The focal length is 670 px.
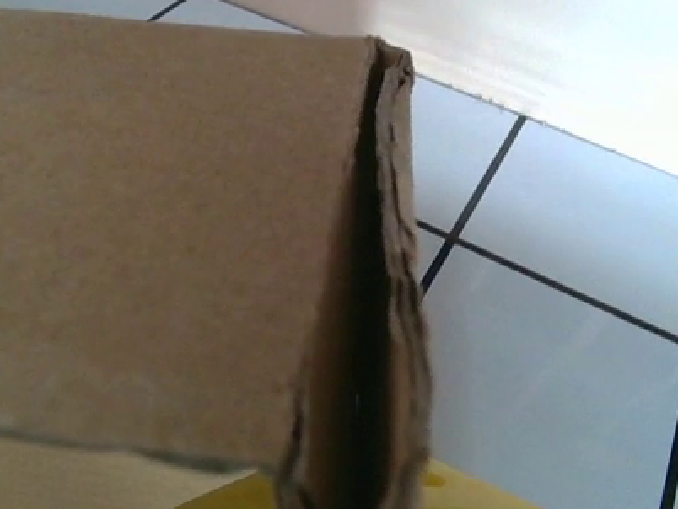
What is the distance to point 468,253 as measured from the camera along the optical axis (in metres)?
0.269

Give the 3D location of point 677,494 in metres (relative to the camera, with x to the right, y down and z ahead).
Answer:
(0.107, 0.076, 0.212)

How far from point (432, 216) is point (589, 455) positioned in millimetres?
111

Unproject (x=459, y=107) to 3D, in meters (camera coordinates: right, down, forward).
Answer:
(0.060, -0.074, 0.332)

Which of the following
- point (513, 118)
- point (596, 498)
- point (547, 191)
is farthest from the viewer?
point (513, 118)

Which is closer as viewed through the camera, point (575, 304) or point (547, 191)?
point (575, 304)

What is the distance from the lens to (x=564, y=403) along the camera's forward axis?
0.752 ft

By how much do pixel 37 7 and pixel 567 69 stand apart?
27.7 cm

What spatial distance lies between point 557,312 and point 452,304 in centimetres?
4.0

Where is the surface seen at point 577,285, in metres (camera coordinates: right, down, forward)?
(0.094, 0.012, 0.264)

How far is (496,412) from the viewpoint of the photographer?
224 millimetres

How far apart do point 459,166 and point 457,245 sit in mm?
49

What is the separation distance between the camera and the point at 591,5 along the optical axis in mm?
284

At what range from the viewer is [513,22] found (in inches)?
12.02

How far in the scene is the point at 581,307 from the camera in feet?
0.844

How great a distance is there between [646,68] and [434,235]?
0.399 feet

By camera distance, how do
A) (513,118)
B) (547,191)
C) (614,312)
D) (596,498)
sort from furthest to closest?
(513,118), (547,191), (614,312), (596,498)

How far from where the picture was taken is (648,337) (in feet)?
0.825

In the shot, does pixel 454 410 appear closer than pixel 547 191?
Yes

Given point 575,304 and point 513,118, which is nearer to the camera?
point 575,304

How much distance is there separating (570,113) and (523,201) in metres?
0.061

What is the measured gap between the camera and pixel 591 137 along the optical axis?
324 mm

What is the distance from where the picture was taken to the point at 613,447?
22.0 cm
